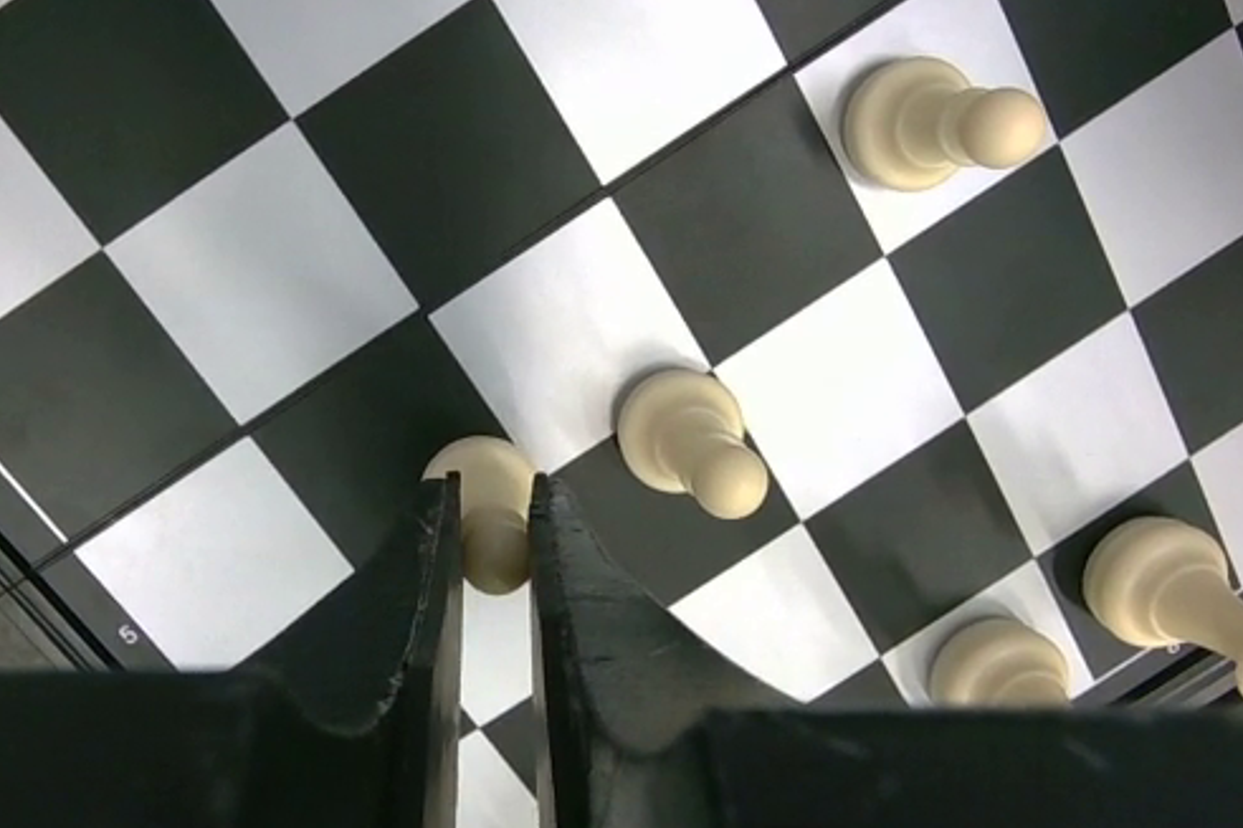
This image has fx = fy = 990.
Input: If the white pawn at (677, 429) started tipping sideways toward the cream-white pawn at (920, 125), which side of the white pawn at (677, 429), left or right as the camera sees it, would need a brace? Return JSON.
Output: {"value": "right"}
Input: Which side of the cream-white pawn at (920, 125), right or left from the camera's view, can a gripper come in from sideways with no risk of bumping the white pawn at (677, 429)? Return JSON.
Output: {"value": "right"}
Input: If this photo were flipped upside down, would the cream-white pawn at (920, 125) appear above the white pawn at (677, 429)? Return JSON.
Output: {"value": "no"}
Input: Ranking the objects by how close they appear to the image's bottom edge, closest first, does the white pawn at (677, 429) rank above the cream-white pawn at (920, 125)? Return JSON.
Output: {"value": "yes"}
